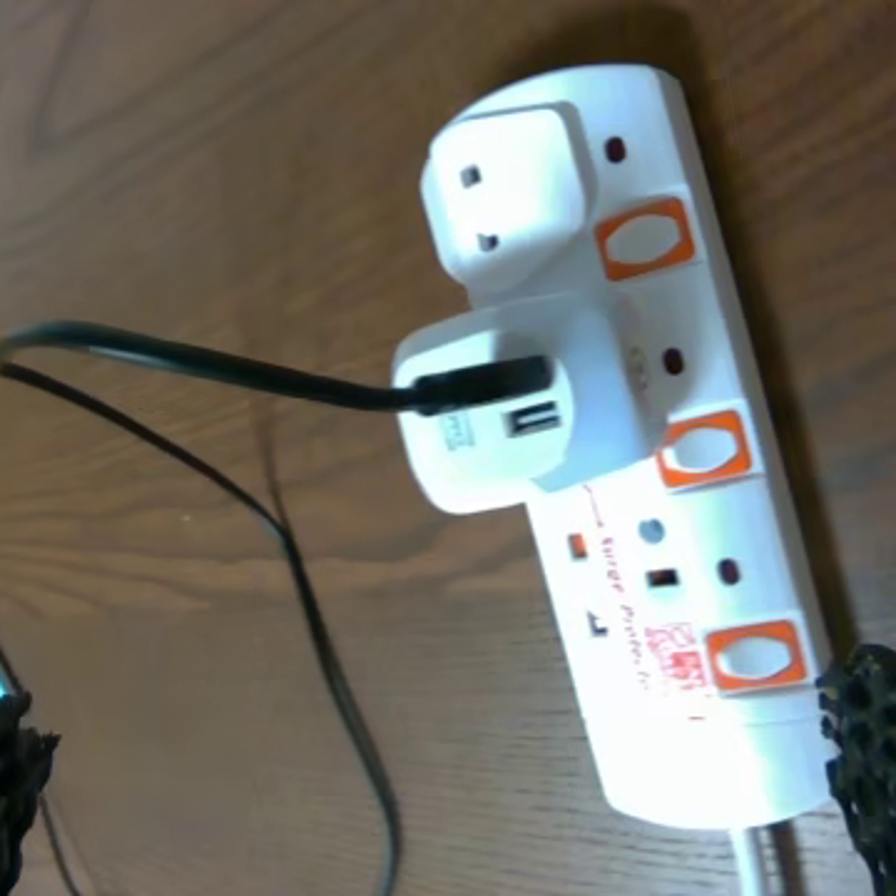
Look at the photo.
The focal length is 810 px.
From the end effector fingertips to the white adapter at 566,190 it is 15.5 cm.
